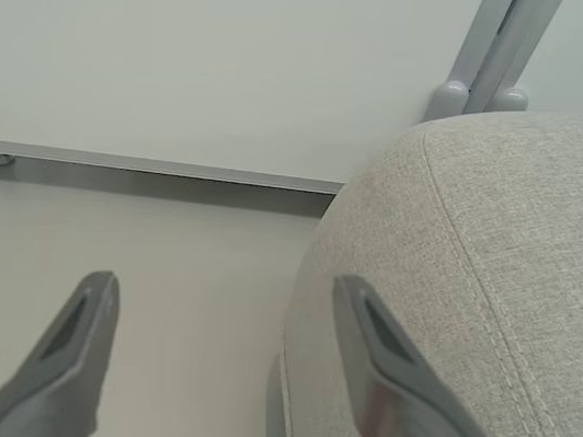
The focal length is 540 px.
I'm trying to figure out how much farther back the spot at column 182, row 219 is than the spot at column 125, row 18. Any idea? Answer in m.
About 0.164m.
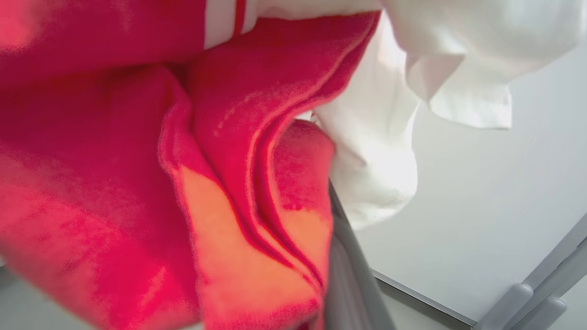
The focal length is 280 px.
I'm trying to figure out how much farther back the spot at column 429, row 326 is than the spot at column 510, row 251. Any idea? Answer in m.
About 0.150m.
